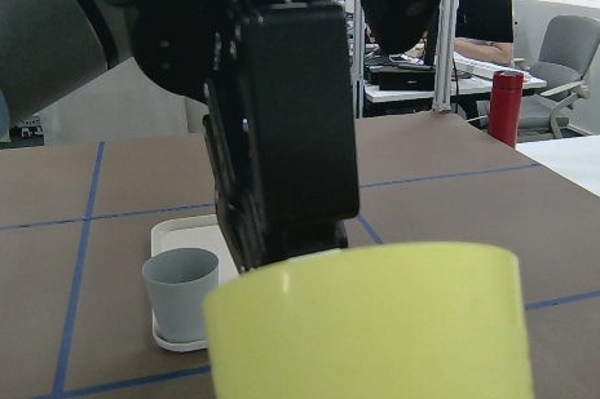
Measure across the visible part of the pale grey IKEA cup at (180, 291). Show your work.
Real span ≈ 10.1 cm
Opposite edges: (180, 248), (180, 342)
Span in pixels = 342 - 248 = 94 px
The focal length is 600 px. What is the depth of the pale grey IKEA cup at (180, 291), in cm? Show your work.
Distance from the camera = focal length * real span / span in pixels = 600 * 10.1 / 94 = 64.5 cm
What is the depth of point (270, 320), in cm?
11.7
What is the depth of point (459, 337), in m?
0.12
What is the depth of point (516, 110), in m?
1.32
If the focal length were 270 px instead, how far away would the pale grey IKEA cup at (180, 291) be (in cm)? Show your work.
Distance from the camera = focal length * real span / span in pixels = 270 * 10.1 / 94 = 29.0 cm
